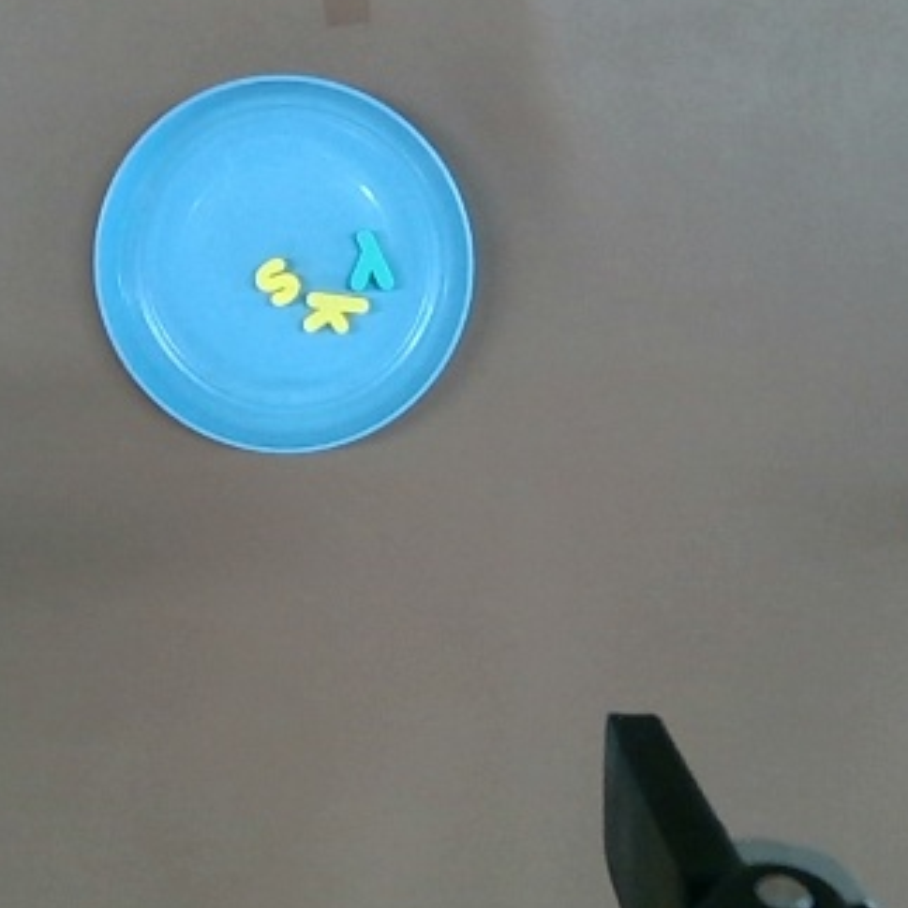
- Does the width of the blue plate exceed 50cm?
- no
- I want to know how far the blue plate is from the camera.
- I'd say 59.2cm.
